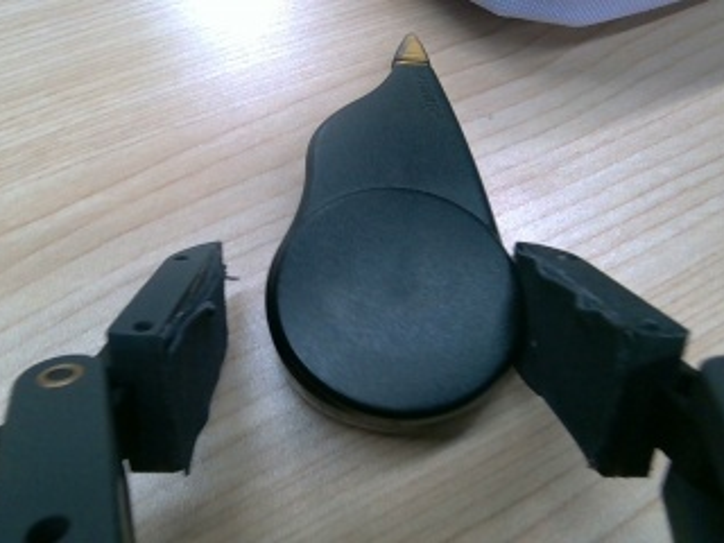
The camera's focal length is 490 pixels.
### distance from camera to point [48, 55], in millimetres?
137 mm

### I'd like the distance from the camera to point [593, 442]. In millimetres, please.
72 mm

### From this vantage point, how far off is point [121, 130], in millimetres?
127 mm

### Using depth, how far is point [428, 177] from point [593, 442], in millimetres?
54 mm

### Please report the distance between the lens and point [227, 32]. In millimetres, please.
144 mm

### What's the as-the-crow-flies distance from point [121, 130] to point [659, 143], in millimetres?
143 mm

